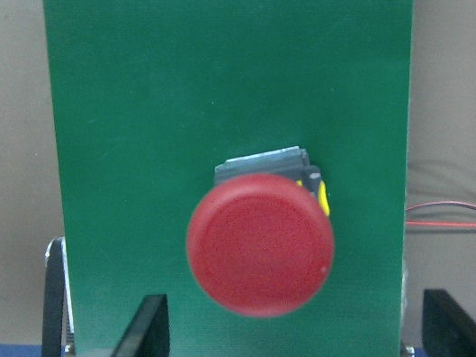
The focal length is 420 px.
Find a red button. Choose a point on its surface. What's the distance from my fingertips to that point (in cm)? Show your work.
Where the fingertips would meet: pixel (292, 300), depth: about 16.0 cm
Red button: pixel (261, 242), depth: about 13.9 cm
Forward = object depth - fingertip depth = 13.9 - 16.0 = -2.1 cm
Right of the fingertips: about -1.2 cm
Down from the fingertips: about -2.7 cm
Total distance = sqrt(forward^2 + right^2 + down^2) = sqrt((-2.1)^2 + (-1.2)^2 + (-2.7)^2) = 3.6 cm
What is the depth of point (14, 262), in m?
0.267
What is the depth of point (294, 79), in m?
0.170
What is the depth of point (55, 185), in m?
0.258
